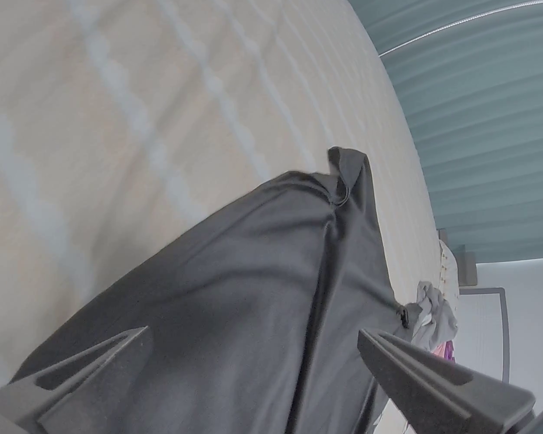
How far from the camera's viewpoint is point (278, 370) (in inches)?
6.48

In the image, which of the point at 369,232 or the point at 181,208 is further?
the point at 369,232

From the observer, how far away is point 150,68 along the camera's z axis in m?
0.127

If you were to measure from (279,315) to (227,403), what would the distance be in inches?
3.08

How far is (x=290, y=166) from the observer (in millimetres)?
219

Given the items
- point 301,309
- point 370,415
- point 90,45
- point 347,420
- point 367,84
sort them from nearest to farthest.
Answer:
point 90,45 < point 301,309 < point 347,420 < point 370,415 < point 367,84

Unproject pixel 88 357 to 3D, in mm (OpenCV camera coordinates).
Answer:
(-64, 50, 55)

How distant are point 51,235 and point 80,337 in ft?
0.172

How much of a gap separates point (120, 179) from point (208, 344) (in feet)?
0.370

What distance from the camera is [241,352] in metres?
0.143

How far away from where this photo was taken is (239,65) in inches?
7.45

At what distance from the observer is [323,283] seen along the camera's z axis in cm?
22.0

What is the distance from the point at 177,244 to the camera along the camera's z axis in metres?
0.127

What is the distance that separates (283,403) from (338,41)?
0.668 metres

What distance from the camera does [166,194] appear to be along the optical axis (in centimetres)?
13.0

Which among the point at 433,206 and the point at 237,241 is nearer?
the point at 237,241

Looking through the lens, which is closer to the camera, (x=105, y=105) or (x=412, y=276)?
(x=105, y=105)

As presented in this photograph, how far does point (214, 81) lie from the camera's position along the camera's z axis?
167 mm

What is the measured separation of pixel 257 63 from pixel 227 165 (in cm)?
13.1

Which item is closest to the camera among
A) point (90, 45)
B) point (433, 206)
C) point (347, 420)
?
point (90, 45)

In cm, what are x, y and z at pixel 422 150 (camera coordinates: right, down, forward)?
(101.1, -45.0, 131.8)

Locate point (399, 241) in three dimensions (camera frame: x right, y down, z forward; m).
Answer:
(0.294, 0.055, 0.477)

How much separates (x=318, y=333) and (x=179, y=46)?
0.914 feet
